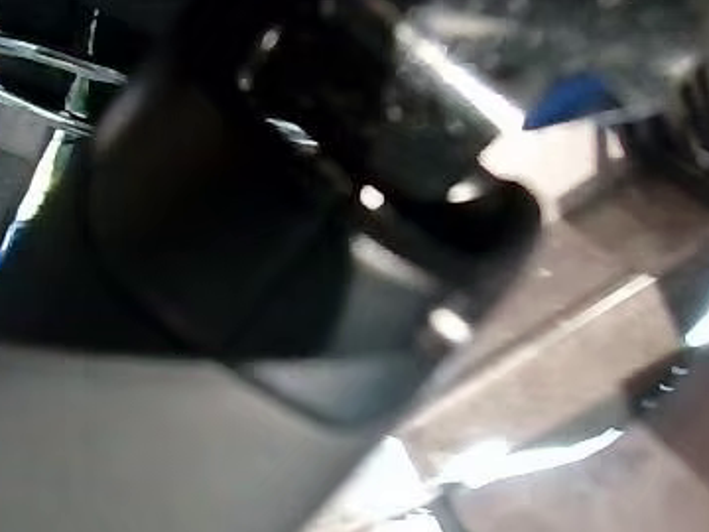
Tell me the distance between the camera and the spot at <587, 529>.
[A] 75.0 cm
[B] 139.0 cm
A

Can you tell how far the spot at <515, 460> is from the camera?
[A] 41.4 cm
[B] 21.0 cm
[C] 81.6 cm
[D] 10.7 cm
C

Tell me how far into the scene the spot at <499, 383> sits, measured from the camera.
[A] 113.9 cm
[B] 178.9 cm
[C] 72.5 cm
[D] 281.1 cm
C

